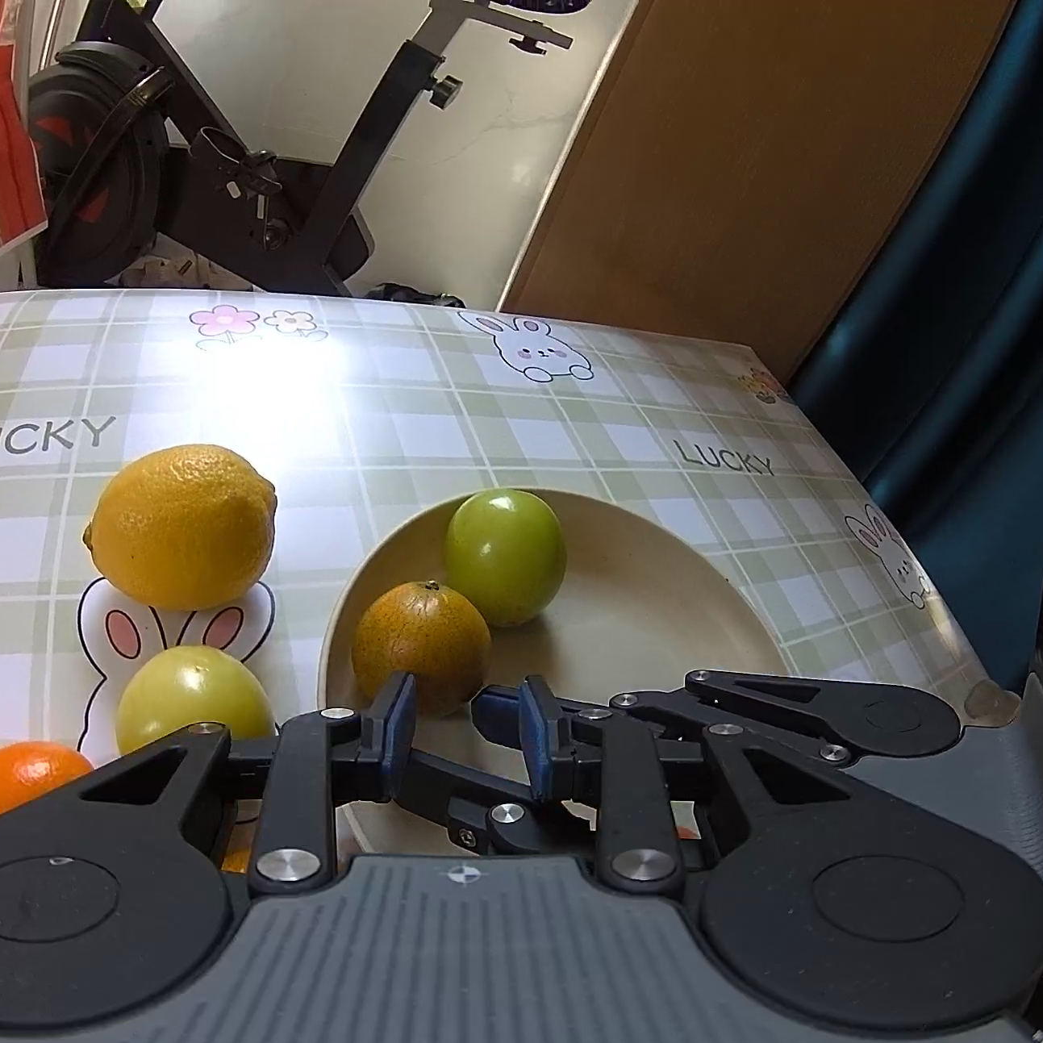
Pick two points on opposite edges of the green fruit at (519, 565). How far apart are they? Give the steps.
True size ≈ 4.6 cm
Edge pixels: (459, 507), (553, 597)
Apparent size = √((553 - 459)² + (597 - 507)²) = 130 px
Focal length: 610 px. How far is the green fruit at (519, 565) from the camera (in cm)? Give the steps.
Distance from the camera = focal length · true size / apparent size = 610 · 4.6 / 130 = 21.6 cm
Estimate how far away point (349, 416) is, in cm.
28.4
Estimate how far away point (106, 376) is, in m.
0.251
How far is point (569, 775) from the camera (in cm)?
10.3
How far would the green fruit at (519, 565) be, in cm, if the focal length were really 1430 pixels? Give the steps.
Distance from the camera = focal length · true size / apparent size = 1430 · 4.6 / 130 = 50.6 cm
